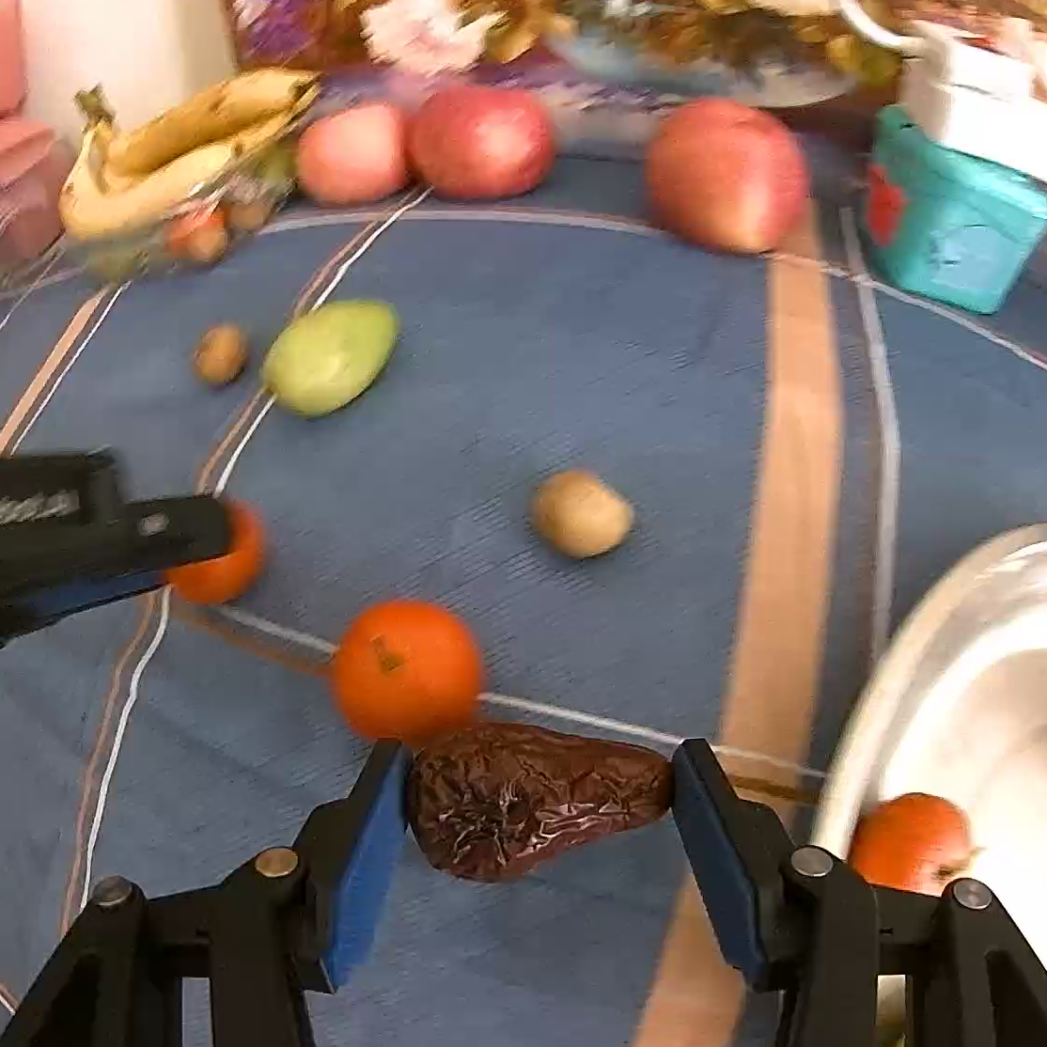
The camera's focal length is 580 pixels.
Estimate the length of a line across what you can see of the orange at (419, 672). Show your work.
Physical span ≈ 3.9 cm
Opposite edges: (332, 660), (482, 681)
Apparent span = √((482 − 332)² + (681 − 660)²) = 151 px
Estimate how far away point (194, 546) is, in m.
0.109
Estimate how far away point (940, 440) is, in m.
0.170
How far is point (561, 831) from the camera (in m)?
0.109
